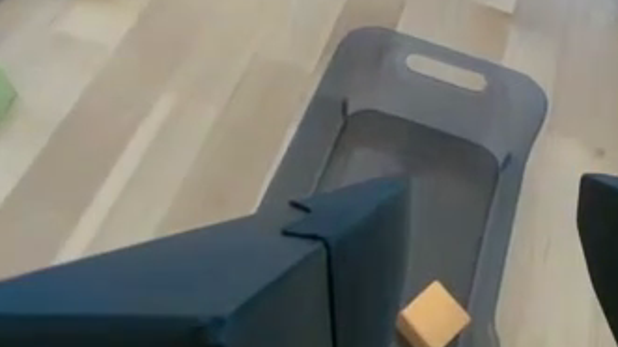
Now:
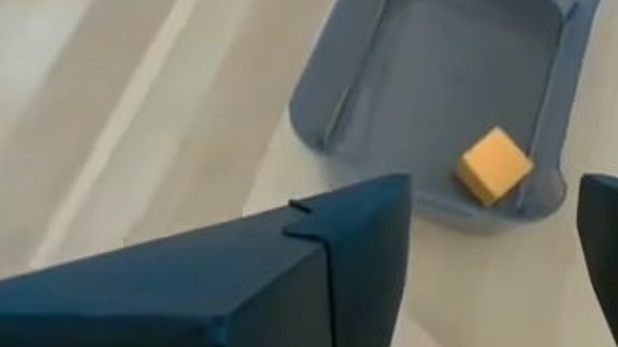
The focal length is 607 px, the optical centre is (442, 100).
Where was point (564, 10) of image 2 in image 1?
[499, 159]
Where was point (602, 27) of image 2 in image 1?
[534, 174]
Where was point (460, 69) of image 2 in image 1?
hidden
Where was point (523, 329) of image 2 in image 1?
out of view
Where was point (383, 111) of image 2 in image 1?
hidden
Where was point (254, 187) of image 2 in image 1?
out of view
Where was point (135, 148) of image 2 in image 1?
hidden
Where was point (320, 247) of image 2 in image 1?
on the gripper
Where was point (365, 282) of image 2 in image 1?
on the gripper
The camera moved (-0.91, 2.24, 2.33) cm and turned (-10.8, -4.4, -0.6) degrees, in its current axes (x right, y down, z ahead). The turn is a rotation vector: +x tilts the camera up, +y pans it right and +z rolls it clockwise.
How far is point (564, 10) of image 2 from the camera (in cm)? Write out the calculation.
Same point in image 1: (499, 159)
Lens distortion: small
Corrected for the turn = (499, 159) rotated by (10.8, 4.4, 0.6) degrees = (547, 45)
Disparity in y = 45 - 10 = 35 px
Pixels from centre = 45 - 100 = -55 px
Depth = (focal length * move down - pixels from centre * move ahead) / disparity = (607 * 2.24 - (-55) * 2.33) / 35 = (1359.68 - (-128.15)) / 35 = 1487.83 / 35 = 42.5 cm
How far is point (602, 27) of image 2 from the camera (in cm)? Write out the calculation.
Same point in image 1: (534, 174)
Lens distortion: small
Corrected for the turn = (534, 174) rotated by (10.8, 4.4, 0.6) degrees = (582, 61)
Disparity in y = 61 - 27 = 34 px
Pixels from centre = 61 - 100 = -39 px
Depth = (focal length * move down - pixels from centre * move ahead) / disparity = (607 * 2.24 - (-39) * 2.33) / 34 = (1359.68 - (-90.87)) / 34 = 1450.55 / 34 = 42.7 cm
